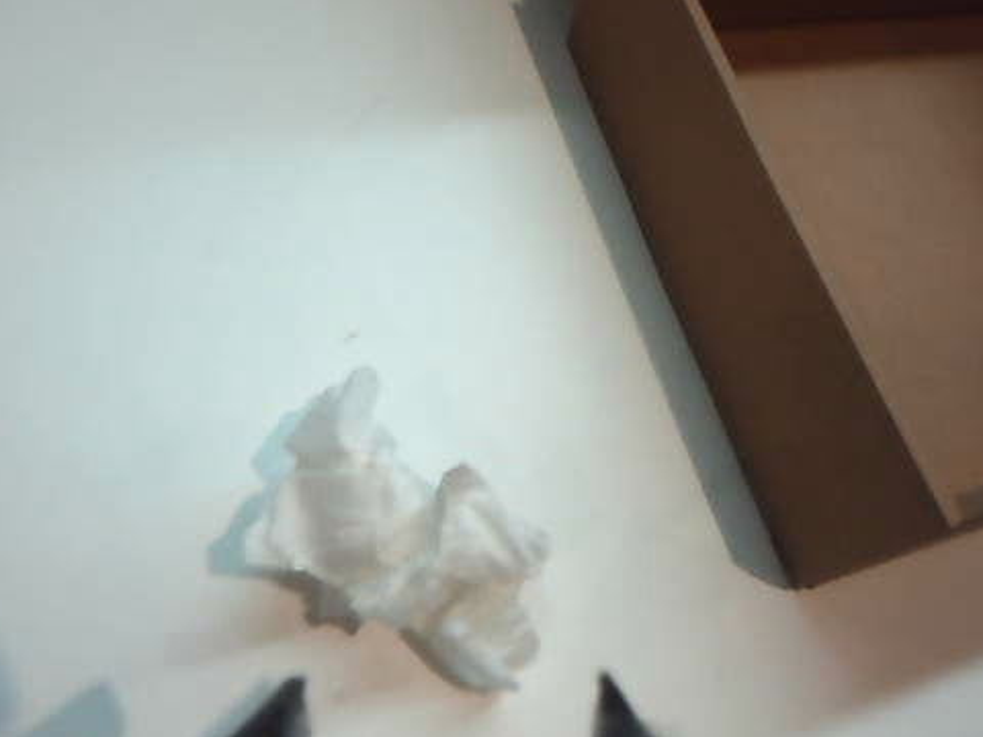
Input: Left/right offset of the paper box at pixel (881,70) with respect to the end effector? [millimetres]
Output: Right 130 millimeters.
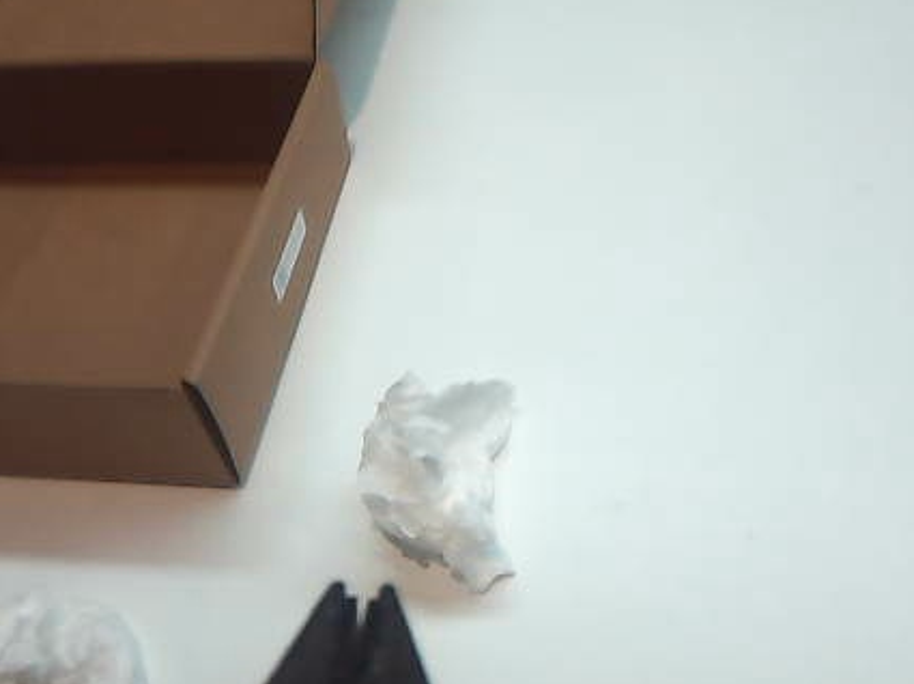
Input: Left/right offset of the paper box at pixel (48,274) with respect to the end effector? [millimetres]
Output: Left 182 millimeters.
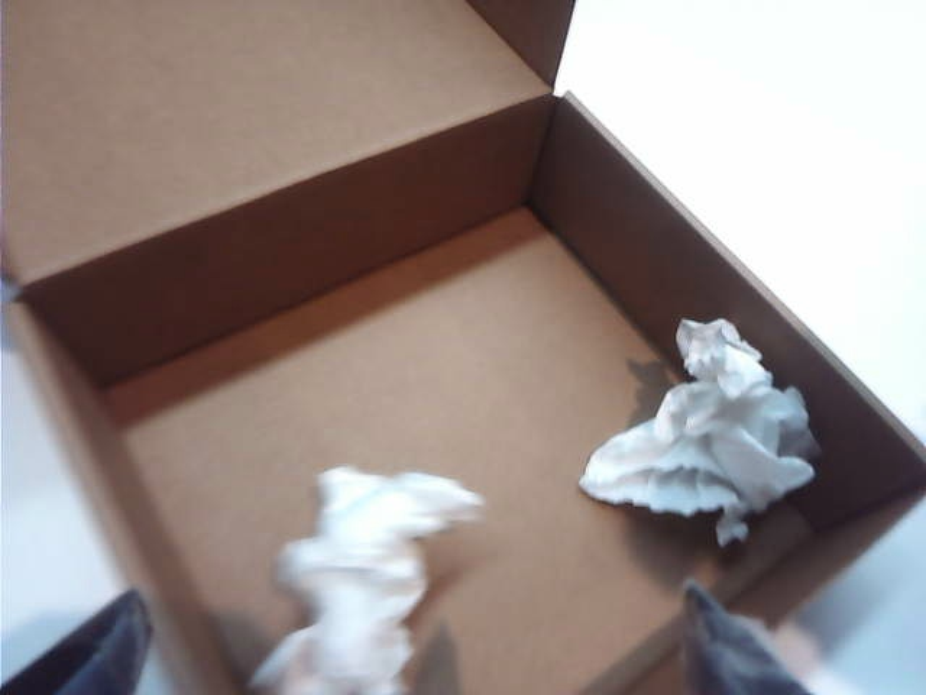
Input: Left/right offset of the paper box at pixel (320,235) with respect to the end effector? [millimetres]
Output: Left 48 millimeters.
